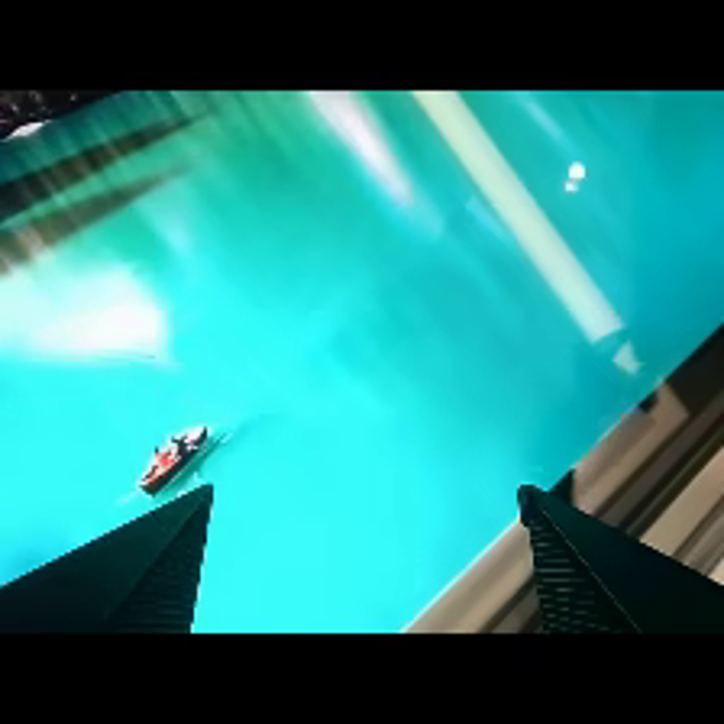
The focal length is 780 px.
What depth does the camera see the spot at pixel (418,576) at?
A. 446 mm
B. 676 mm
A.
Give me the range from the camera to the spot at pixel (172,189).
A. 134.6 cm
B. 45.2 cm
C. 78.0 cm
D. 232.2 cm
B.
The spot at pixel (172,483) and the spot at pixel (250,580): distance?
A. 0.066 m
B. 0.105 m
A.
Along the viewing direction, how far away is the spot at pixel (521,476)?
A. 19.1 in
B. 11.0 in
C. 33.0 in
A.
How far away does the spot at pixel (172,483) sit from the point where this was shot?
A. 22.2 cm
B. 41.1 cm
B.
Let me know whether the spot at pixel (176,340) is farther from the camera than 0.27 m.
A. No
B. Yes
B.
